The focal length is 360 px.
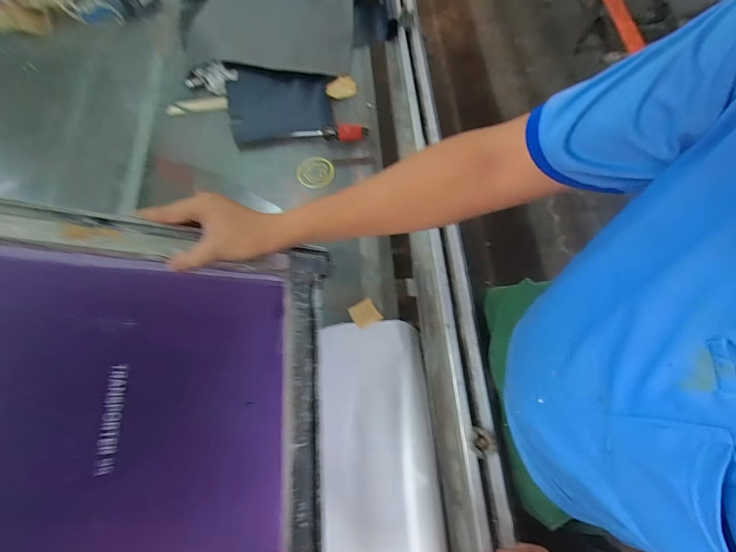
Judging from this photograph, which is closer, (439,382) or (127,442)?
(127,442)

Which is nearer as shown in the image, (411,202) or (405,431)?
(411,202)

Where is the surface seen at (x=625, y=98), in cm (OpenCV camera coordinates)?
(17.4, -12.0, 24.1)

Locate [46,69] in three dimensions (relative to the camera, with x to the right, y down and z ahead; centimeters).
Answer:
(-87.5, -56.1, 96.9)

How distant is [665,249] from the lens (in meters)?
0.238

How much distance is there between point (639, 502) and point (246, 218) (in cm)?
41.1

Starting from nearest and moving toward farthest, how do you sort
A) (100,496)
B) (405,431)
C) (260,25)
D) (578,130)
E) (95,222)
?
(578,130), (100,496), (95,222), (405,431), (260,25)

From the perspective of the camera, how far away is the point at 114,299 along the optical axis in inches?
14.45

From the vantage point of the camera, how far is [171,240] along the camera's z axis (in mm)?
391

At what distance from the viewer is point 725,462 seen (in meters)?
0.188

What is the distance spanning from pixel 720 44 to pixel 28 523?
58.2cm

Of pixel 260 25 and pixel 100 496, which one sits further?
pixel 260 25

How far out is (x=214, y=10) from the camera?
41.01 inches

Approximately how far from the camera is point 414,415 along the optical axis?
63.8 cm

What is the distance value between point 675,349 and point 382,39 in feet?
3.110

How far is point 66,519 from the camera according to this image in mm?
301

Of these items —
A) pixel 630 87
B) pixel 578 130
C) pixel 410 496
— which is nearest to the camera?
pixel 630 87

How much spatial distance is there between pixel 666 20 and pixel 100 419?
2.308 metres

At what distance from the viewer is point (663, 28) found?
157.0cm

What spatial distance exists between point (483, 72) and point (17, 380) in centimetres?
179.4

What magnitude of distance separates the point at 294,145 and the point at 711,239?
77.3 cm

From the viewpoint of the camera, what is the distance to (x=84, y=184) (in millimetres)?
788

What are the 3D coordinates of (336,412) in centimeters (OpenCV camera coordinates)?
(-5.5, 24.1, 62.6)
